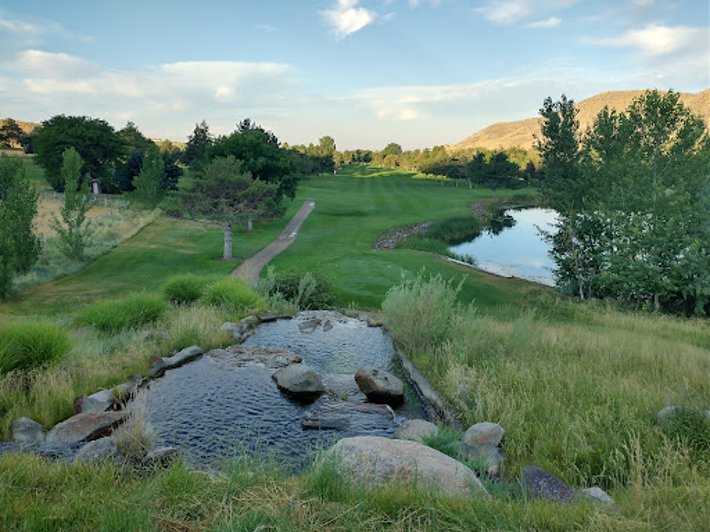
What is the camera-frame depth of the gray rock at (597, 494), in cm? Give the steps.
Opposite edges: (583, 488), (614, 504)
Physical size parallel to the image plane ≈ 33.3 cm
Apparent size = √((614 − 583)² + (504 − 488)²) = 35 px
Focal length ≈ 450 px
Depth = focal length × physical size ÷ apparent size = 450 × 33.3 ÷ 35 = 428.1 cm
